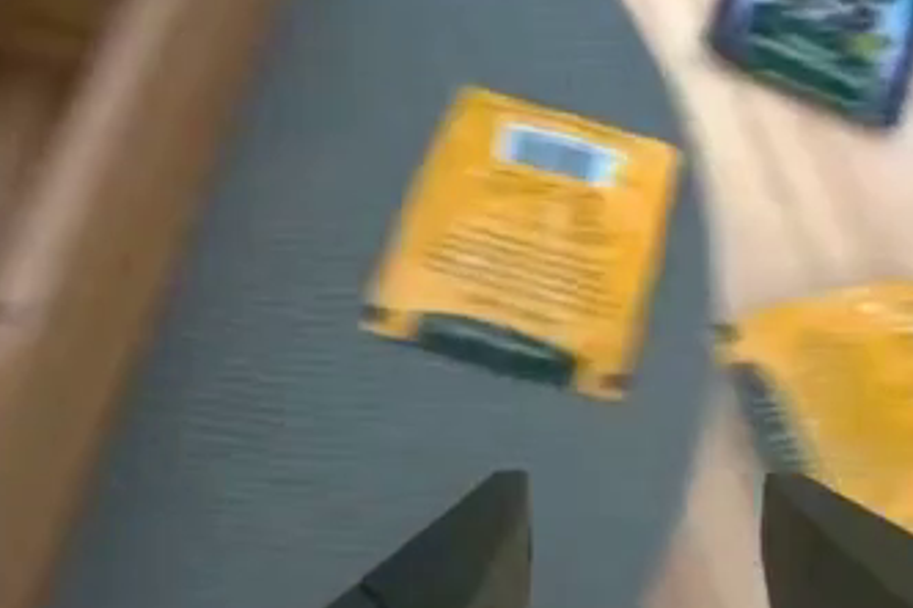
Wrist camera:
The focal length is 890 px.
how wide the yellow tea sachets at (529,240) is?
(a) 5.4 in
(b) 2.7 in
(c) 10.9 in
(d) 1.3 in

b

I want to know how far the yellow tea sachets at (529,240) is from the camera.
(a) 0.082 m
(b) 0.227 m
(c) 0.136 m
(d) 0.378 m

b

